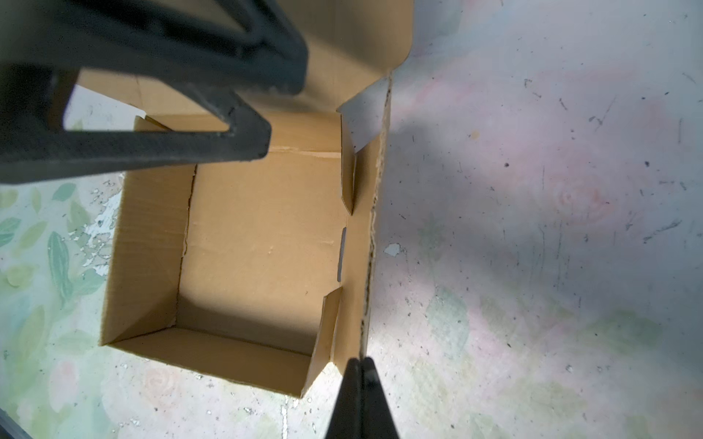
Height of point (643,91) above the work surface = 0.000 m
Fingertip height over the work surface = 0.105 m
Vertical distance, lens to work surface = 0.201 m
